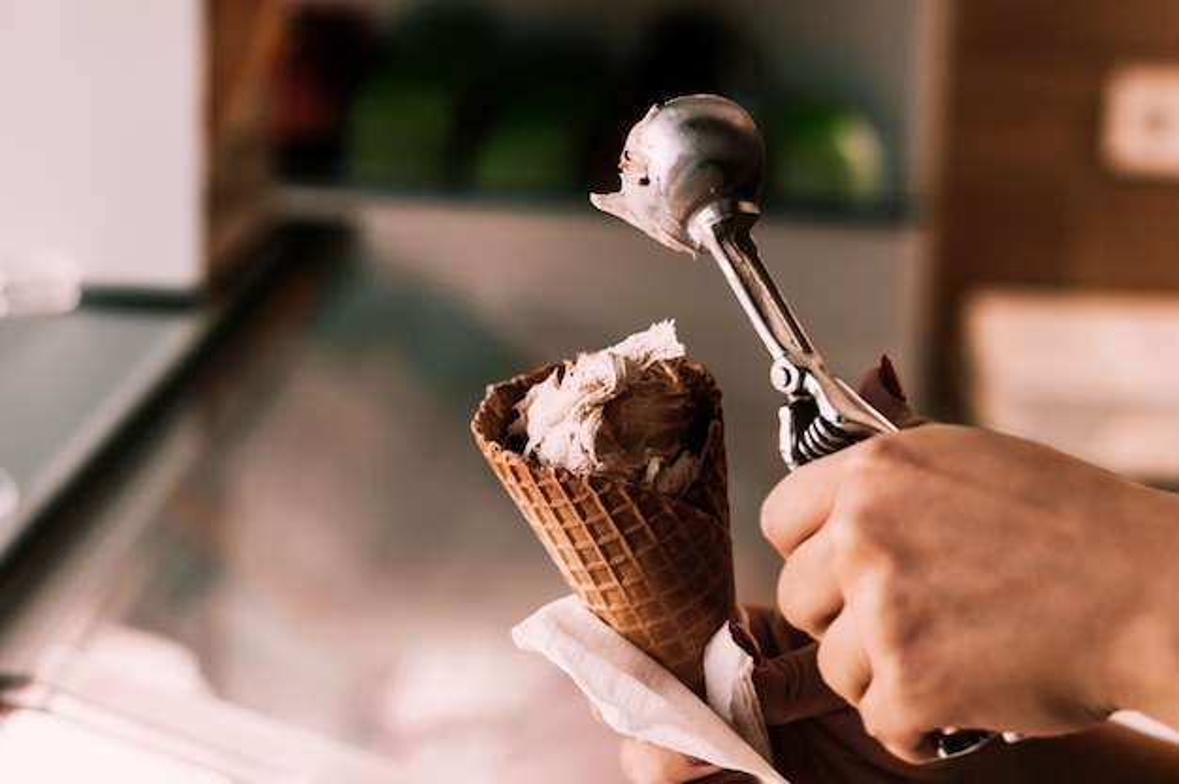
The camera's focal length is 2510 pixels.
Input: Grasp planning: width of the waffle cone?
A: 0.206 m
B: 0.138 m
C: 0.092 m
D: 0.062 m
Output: D: 0.062 m
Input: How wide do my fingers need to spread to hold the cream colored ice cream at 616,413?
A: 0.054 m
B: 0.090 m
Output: A: 0.054 m
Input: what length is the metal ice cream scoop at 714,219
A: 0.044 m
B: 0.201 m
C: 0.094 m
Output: B: 0.201 m
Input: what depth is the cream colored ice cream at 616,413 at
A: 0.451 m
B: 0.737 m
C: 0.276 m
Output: B: 0.737 m
